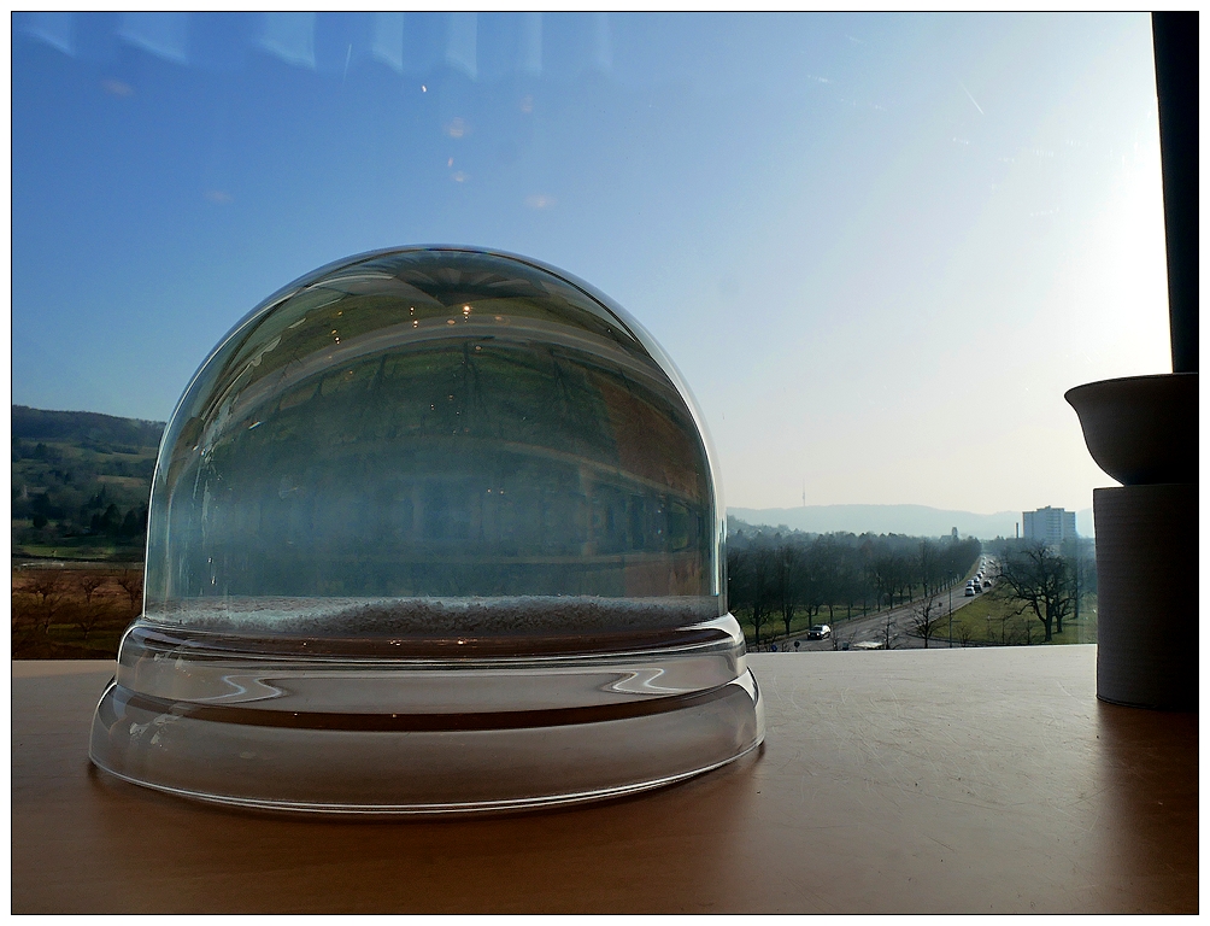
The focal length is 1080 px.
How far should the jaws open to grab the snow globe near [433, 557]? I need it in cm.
10.8
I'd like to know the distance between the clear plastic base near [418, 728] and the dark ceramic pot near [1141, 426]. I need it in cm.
18.1
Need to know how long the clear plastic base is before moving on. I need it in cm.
10.8
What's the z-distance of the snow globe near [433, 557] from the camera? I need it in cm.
19.3
